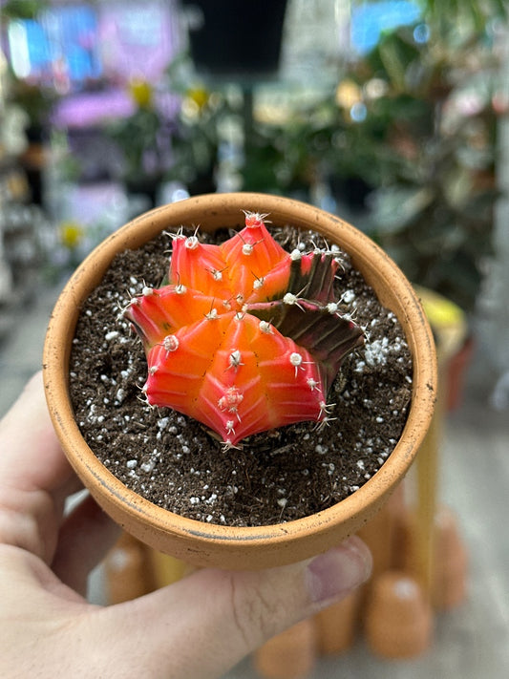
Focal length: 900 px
1. What is the Euclidean distance between the orange ceramic object at (226, 537) and the spot at (98, 335)? Reply in plain English.
~2.5 inches
2. please estimate depth for the spot at (98, 335)
Reply in plain English.
Maybe 8.9 inches.
3. Between the spot at (415, 372) and the spot at (254, 310), what's the distance? Reply in plain English.
approx 1.8 inches
4. how far away is the orange ceramic object at (226, 537) from the camera in this shot
Reply in plain English.
Roughly 7.8 inches from the viewpoint.
5. What's the z-distance of the spot at (415, 372) from the camera? Reply in plain English.
Looks like 8.6 inches.
6. How far is the spot at (254, 310) from me, looking through this camera? Reply in plain English.
Somewhere near 7.9 inches.
